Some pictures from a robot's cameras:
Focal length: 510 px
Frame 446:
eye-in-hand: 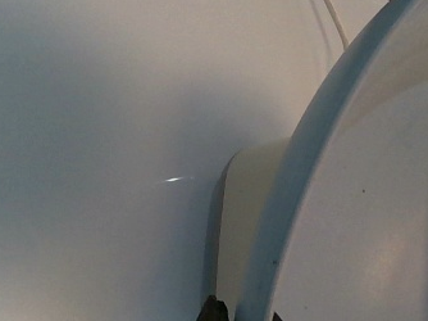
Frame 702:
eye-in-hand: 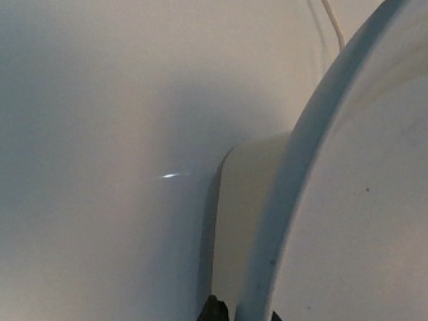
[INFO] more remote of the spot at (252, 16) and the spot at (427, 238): the spot at (252, 16)
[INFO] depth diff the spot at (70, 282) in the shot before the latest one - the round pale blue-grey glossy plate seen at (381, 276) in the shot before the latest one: 241 millimeters
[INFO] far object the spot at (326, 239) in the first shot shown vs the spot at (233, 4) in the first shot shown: the spot at (233, 4) in the first shot shown
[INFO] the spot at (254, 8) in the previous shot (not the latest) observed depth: 542 millimeters
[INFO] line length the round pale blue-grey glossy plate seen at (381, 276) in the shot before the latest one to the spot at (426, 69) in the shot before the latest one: 55 millimeters
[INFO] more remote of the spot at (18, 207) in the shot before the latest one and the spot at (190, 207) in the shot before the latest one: the spot at (190, 207) in the shot before the latest one
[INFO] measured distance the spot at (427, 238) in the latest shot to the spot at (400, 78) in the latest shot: 44 millimeters
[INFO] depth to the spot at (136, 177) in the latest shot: 423 millimeters
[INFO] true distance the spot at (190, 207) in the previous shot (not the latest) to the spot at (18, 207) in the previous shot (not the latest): 149 millimeters
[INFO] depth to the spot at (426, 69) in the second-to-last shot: 137 millimeters
